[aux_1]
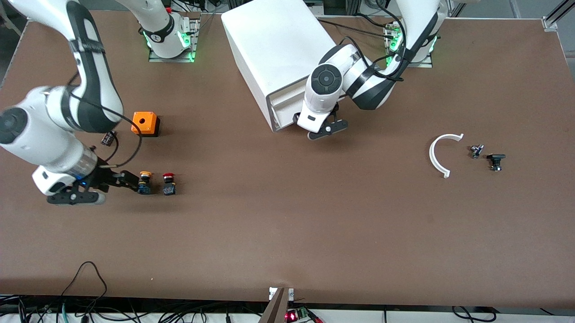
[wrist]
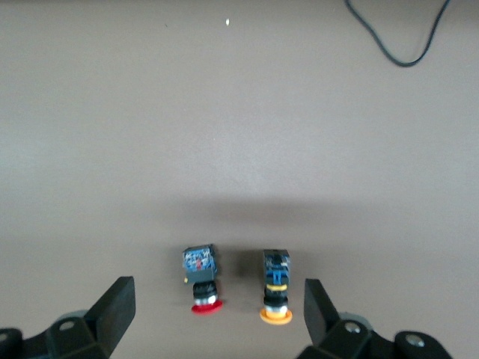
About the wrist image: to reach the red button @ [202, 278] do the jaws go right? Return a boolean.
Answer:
false
